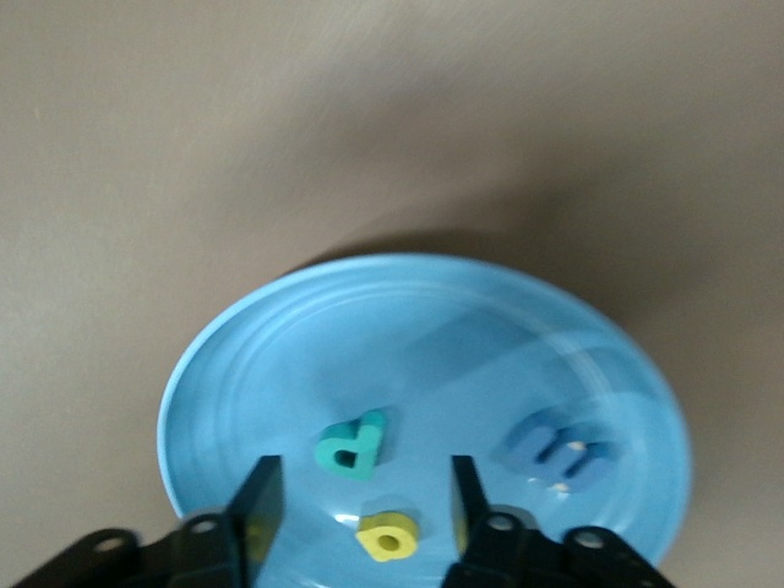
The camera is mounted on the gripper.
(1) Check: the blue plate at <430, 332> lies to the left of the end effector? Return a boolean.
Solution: False
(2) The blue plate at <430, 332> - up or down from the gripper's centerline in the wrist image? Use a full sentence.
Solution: For the fingers to point right at the blue plate at <430, 332>, the wrist-cam view says move up.
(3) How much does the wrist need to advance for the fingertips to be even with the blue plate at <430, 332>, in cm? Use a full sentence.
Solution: The gripper's remaining advance to be level with the blue plate at <430, 332> is 1.2 cm.
